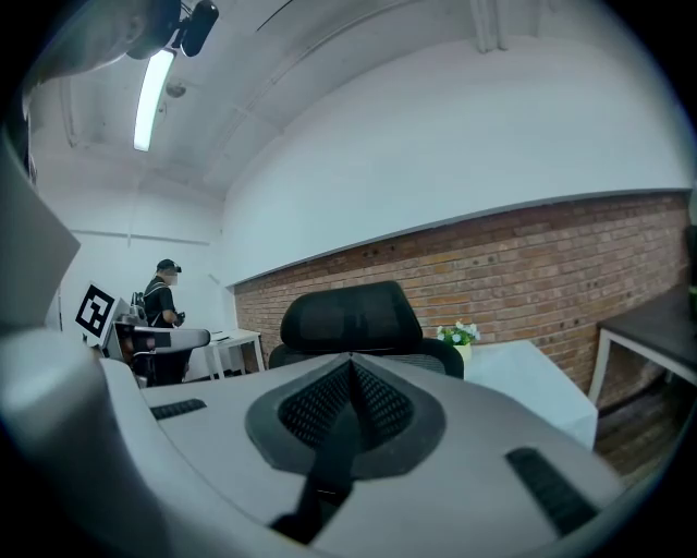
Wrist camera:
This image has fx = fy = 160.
the spot at pixel (462,376) depth (centimeters) = 27
range to the spot at pixel (224,296) (centimeters) = 205
estimated depth of the spot at pixel (375,312) (centimeters) = 36
estimated depth of the spot at pixel (239,282) (centimeters) = 186
